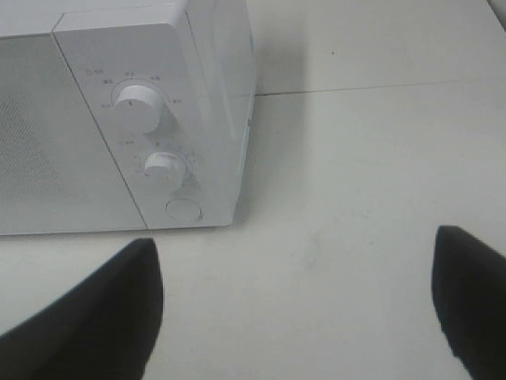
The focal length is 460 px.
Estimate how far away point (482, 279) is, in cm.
9.2
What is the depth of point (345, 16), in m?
0.821
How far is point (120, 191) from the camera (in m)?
0.459
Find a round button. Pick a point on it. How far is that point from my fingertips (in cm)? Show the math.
Where the fingertips would meet: at (288, 264), depth ≈ 12.0 cm
Round button: at (139, 105), depth ≈ 36.5 cm
Ahead = object depth - fingertip depth = 36.5 - 12.0 = 24.5 cm
Right of the fingertips ≈ -11.6 cm
Down from the fingertips ≈ -6.1 cm
Distance = sqrt(ahead^2 + right^2 + down^2) = sqrt(24.5^2 + (-11.6)^2 + (-6.1)^2) = 27.8 cm
